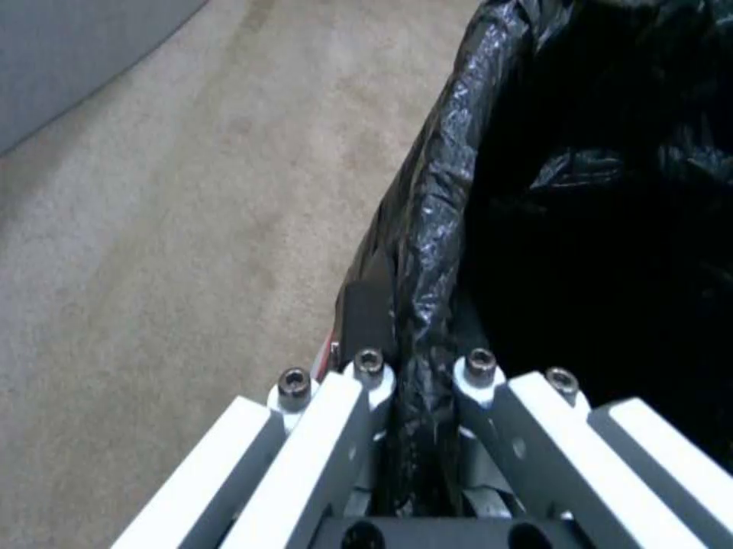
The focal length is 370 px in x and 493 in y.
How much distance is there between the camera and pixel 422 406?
0.294ft

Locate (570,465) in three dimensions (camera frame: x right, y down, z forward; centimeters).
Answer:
(3.5, 2.4, 6.3)

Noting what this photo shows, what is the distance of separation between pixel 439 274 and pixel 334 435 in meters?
0.045

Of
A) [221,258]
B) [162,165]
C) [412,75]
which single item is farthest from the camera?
[412,75]

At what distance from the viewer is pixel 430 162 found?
113 mm

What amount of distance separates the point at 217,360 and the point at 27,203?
29.1 centimetres

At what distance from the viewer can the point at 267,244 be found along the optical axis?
1.753 ft

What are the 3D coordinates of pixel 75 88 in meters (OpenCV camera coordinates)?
(-0.431, -0.206, 0.543)

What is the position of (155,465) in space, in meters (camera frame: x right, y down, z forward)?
(-0.211, 0.142, 0.367)

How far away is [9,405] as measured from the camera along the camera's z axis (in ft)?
1.173

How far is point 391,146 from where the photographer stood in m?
0.730

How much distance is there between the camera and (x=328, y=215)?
594 millimetres

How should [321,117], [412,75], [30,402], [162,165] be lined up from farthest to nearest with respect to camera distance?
[412,75], [321,117], [162,165], [30,402]

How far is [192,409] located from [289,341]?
12.4cm

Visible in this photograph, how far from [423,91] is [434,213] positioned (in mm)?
833

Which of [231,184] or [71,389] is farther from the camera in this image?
[231,184]

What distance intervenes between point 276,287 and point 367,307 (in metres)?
0.415

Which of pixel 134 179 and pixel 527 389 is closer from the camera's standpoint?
pixel 527 389

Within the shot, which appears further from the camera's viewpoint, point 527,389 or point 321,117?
point 321,117

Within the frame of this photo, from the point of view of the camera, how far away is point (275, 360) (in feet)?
1.489

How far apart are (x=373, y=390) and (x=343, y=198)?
54.5 centimetres

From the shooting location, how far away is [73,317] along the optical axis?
1.353 feet

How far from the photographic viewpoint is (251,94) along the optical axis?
689 millimetres
